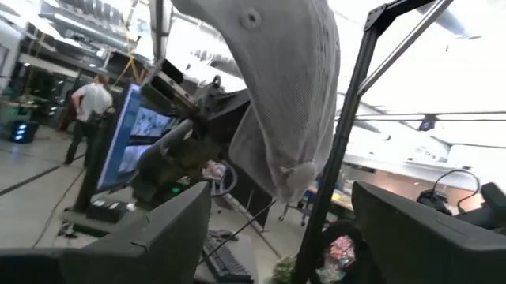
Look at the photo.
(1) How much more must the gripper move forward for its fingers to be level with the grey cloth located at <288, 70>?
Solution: approx. 2.2 centimetres
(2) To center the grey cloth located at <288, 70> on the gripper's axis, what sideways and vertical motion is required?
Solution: 0.5 centimetres to the right, 4.7 centimetres up
